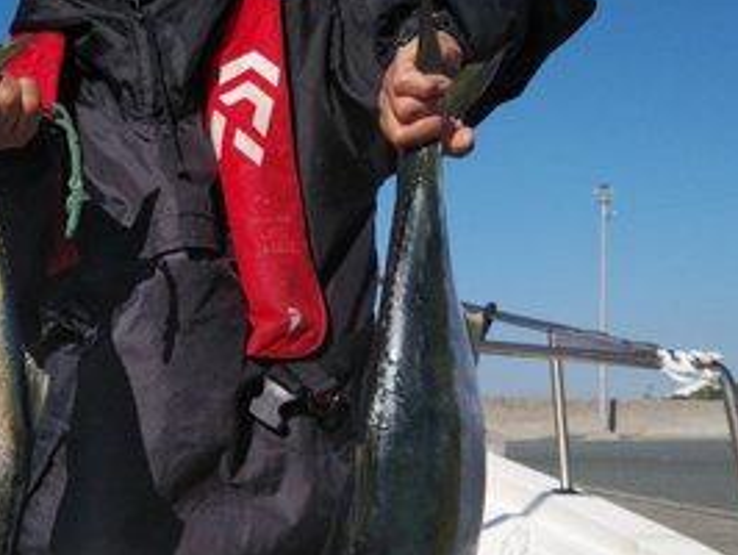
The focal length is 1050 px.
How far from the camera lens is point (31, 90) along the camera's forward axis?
1795 mm

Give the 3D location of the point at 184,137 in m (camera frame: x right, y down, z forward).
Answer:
(-0.38, -0.29, 2.13)

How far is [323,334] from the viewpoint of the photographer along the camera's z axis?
2.00m

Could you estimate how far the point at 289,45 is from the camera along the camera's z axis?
217 centimetres

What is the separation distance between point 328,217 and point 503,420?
34.0 metres

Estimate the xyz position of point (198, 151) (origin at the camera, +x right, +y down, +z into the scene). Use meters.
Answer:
(-0.35, -0.26, 2.13)

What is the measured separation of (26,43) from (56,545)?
0.97 meters

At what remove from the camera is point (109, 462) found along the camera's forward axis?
1.92 meters

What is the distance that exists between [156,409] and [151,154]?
1.72 feet

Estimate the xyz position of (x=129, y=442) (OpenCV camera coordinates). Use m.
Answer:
(-0.45, 0.31, 1.93)

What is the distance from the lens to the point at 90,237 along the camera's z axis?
2.07 meters

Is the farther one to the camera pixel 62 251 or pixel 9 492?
pixel 62 251

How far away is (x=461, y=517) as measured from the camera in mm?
1775

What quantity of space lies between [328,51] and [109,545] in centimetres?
107

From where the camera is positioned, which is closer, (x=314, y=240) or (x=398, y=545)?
(x=398, y=545)

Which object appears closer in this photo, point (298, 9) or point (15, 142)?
point (15, 142)

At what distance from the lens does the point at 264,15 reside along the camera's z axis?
85.0 inches

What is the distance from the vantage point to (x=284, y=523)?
76.6 inches

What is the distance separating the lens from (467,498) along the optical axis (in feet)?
5.91

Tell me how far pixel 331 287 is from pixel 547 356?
113 inches

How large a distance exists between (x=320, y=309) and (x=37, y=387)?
1.80 ft
